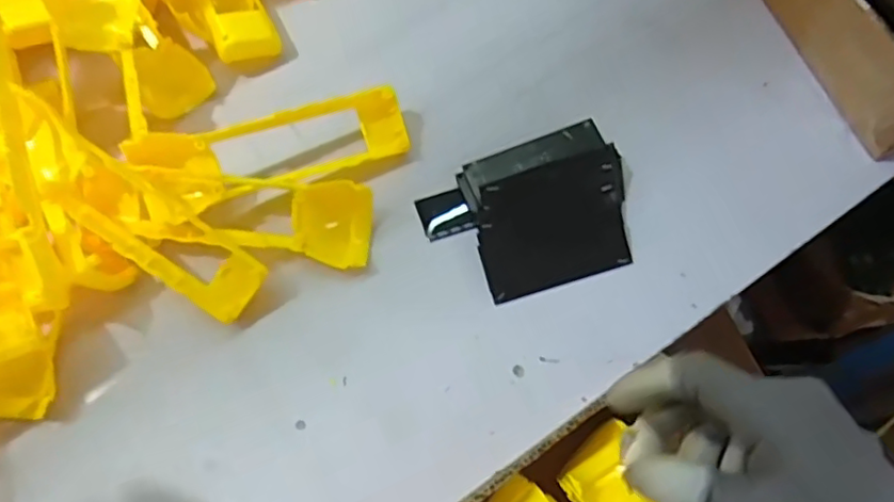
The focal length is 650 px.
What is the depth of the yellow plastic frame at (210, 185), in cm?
39.3
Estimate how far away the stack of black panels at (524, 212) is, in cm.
40.4
